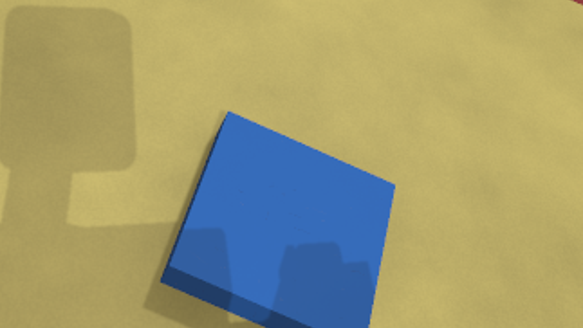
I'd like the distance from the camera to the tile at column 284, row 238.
199 millimetres

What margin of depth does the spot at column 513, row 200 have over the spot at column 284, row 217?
47 millimetres

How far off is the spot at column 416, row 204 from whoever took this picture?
234 millimetres

